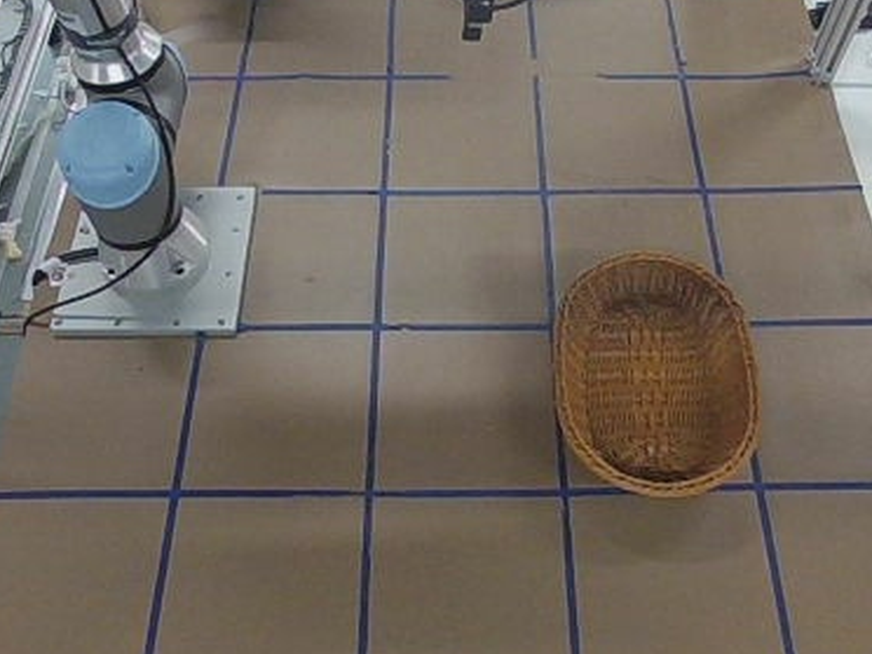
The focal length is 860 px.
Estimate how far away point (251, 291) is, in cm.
121.2
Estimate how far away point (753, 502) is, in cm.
105.4
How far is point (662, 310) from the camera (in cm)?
117.3
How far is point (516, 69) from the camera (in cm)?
143.0
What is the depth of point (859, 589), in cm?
100.0
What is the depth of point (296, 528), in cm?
104.3
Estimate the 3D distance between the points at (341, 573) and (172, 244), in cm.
49.0
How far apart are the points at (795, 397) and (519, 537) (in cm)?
41.2
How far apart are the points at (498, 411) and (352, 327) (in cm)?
23.6
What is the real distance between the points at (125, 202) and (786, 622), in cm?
92.4
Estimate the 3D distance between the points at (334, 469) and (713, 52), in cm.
95.1
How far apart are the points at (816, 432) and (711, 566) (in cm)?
23.3
